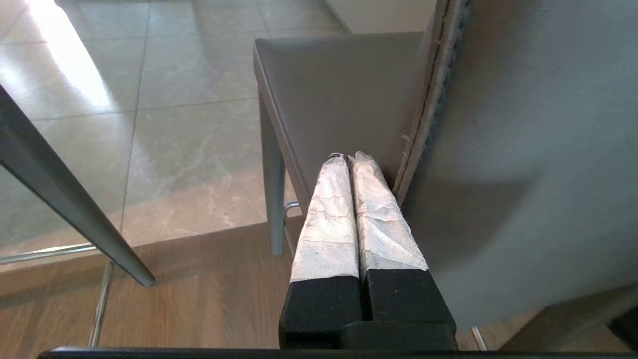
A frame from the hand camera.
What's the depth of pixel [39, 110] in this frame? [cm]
108.9 centimetres

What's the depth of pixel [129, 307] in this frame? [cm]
72.5 centimetres

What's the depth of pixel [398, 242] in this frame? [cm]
8.1 centimetres

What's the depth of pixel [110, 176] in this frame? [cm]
94.9 centimetres

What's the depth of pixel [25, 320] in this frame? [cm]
68.4 centimetres

